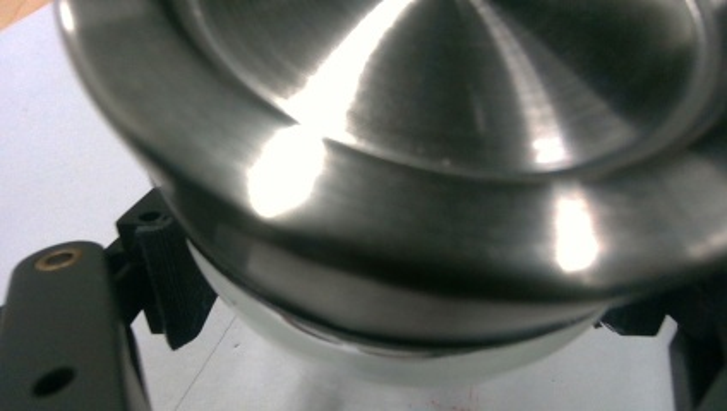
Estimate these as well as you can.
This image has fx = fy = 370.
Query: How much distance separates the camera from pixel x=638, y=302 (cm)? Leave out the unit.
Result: 7.5
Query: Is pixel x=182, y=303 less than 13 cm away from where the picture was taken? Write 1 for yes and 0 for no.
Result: 1
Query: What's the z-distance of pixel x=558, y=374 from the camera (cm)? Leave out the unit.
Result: 17.1
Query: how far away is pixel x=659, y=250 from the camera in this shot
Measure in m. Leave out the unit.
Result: 0.071
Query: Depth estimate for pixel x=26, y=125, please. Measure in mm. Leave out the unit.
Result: 243
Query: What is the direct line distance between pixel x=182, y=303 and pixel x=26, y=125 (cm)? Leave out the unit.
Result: 25.5
